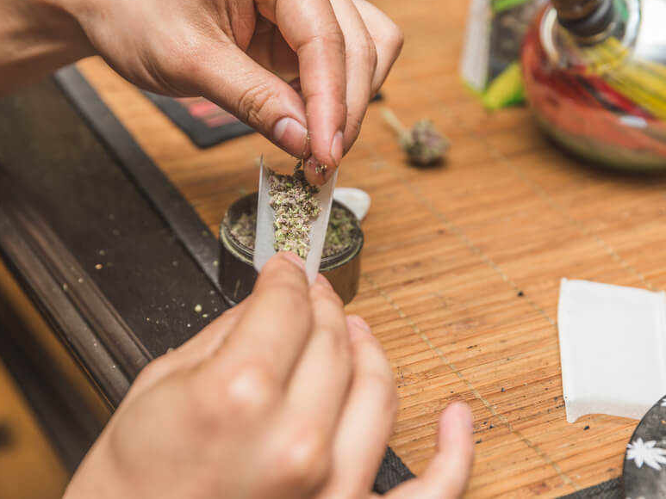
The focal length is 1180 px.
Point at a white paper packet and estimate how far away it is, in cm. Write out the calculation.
Pixel: (613, 349)
Endpoints: (602, 284), (625, 416)
Span in the image = sqrt((625 - 602)^2 + (416 - 284)^2) = 134 px
Real span ≈ 4.7 cm
Depth = focal length * real span / span in the image = 1180 * 4.7 / 134 = 41.4 cm
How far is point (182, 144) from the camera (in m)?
0.515
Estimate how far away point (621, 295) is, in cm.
43.1
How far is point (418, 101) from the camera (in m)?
0.554
